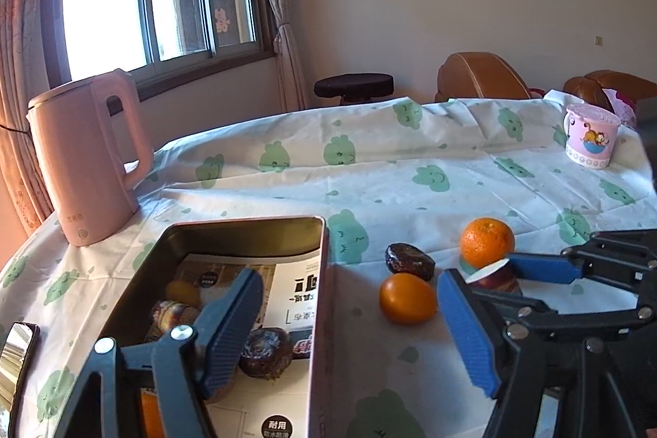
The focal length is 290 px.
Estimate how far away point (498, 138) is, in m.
0.409
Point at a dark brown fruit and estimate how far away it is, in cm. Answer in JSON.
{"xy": [404, 259], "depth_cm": 20.6}
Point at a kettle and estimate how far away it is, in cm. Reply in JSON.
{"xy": [100, 207], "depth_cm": 28.5}
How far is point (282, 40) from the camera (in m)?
2.041
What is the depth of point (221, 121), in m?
1.594
